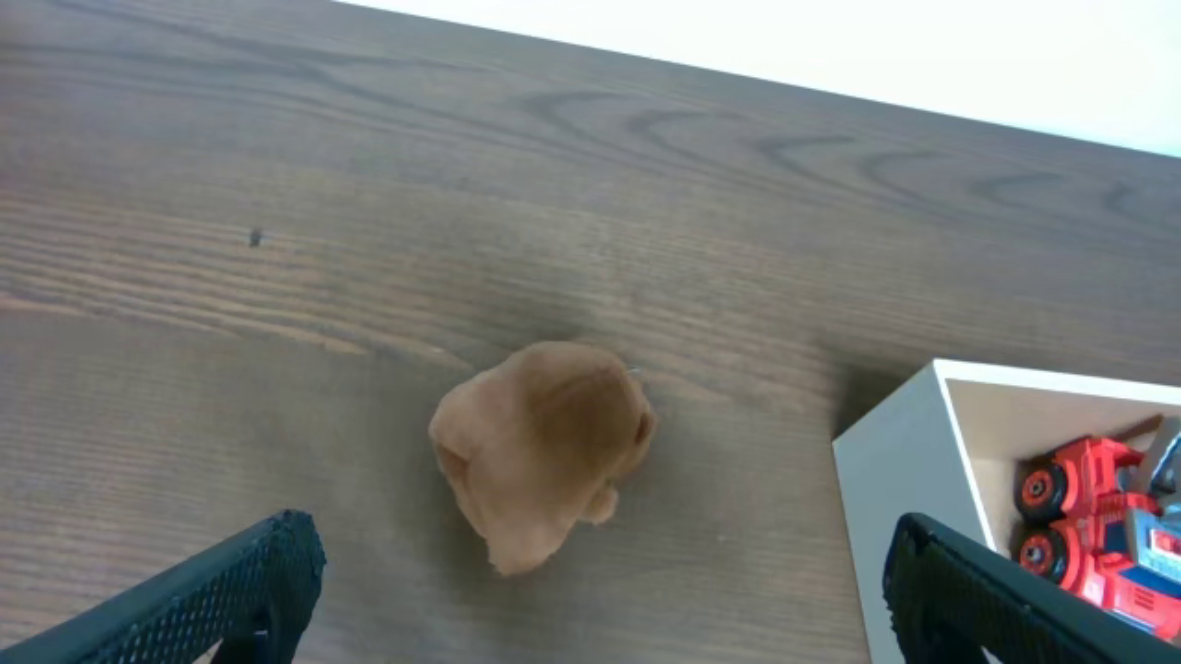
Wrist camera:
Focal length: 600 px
Do you know how wide the plush toy is? Tell me briefly.
=> About 9.8 cm, judging by the image.
Checking: how far is the plush toy from my camera right now? Tell me briefly.
=> 25.7 cm from the camera.
What is the depth value of the red toy truck? Tell me briefly.
=> Around 30.7 cm.
